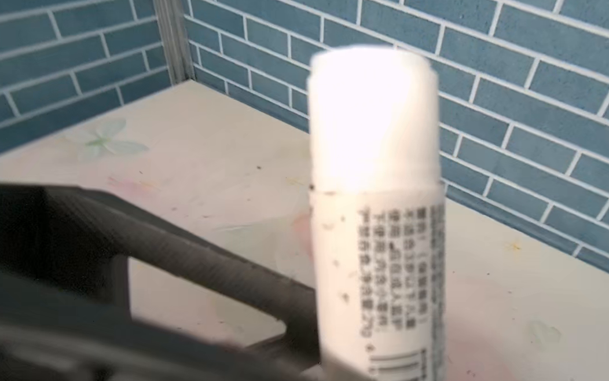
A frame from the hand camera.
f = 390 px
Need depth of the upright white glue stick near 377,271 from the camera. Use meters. approx. 0.06 m
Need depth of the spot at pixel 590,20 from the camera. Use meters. approx. 0.40 m
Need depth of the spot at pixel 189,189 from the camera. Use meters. approx. 0.58 m
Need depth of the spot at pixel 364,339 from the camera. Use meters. approx. 0.06 m
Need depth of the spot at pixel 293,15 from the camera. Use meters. approx. 0.66 m
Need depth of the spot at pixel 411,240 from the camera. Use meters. approx. 0.06 m
